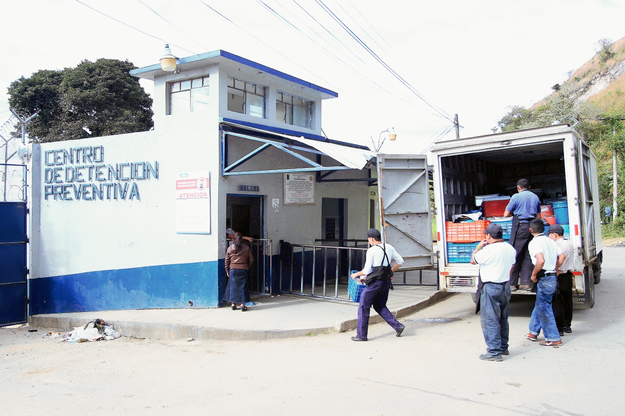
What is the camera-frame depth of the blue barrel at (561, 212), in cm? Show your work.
Edge pixels: (559, 201), (561, 224)
Physical span across the line of sight ≈ 40.3 cm
Span in pixels = √((561 − 559)² + (224 − 201)²) = 23 px
Focal length ≈ 470 px
Distance from the camera = focal length × physical span / span in pixels = 470 × 40.3 / 23 = 823.5 cm
